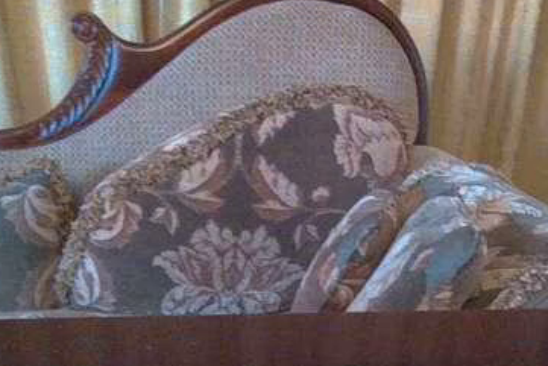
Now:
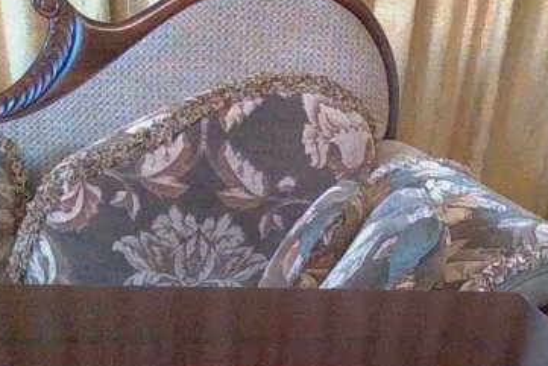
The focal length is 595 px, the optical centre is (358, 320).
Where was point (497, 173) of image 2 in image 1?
[529, 173]
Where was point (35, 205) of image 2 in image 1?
[79, 224]
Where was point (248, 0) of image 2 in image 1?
[277, 14]
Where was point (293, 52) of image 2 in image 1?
[323, 63]
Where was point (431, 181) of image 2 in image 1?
[464, 187]
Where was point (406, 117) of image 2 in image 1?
[435, 121]
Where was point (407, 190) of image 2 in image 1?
[441, 199]
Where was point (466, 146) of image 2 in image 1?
[497, 146]
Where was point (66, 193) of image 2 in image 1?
[107, 211]
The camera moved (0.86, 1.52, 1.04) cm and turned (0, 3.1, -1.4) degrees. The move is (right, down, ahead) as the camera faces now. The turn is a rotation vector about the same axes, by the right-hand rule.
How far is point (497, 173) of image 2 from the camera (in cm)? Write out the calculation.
Match in image 1: (529, 173)
Lens distortion: small
With the camera's turn undone = (529, 173) rotated by (0, -3.1, 1.4) degrees = (498, 179)
Shift in y = 179 - 173 = 6 px, too small to triangulate
Depth ≈ 223.7 cm
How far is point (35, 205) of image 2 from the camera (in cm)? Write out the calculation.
Match in image 1: (79, 224)
Lens distortion: small
With the camera's turn undone = (79, 224) rotated by (0, -3.1, 1.4) degrees = (41, 214)
Shift in y = 214 - 205 = 9 px, too small to triangulate
Depth ≈ 116.1 cm
